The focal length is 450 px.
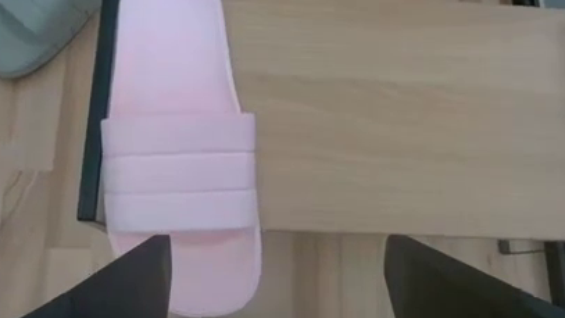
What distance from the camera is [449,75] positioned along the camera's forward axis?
1.181 feet

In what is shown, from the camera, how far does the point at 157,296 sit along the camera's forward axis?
0.290 feet

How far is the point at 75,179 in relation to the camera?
1.466 ft

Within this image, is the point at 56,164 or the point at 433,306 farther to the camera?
the point at 56,164

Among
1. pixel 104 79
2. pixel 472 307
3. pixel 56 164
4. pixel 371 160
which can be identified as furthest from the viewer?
pixel 56 164

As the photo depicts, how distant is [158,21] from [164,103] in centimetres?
6.2

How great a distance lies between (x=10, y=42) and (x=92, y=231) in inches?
8.59

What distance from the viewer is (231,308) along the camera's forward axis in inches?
10.66

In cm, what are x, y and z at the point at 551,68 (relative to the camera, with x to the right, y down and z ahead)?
(21.2, -7.1, 37.6)

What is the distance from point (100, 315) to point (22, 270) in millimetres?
431

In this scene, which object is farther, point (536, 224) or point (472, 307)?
point (536, 224)

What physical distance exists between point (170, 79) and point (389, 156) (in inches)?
6.54

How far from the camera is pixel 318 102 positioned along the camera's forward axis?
338 mm

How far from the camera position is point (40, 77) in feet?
1.542

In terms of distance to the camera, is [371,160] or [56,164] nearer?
[371,160]

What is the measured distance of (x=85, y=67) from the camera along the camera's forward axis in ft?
1.573

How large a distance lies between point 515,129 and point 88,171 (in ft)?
1.026

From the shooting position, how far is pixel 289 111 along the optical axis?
332 mm

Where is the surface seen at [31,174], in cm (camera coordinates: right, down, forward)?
(-26.1, 1.6, 44.2)

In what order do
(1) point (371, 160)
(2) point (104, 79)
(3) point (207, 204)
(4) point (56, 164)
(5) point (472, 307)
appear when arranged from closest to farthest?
(5) point (472, 307) → (3) point (207, 204) → (2) point (104, 79) → (1) point (371, 160) → (4) point (56, 164)

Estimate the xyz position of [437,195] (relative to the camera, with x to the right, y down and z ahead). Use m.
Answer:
(0.111, 0.026, 0.335)

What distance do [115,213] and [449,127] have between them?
24.8cm

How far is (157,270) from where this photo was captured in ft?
0.286
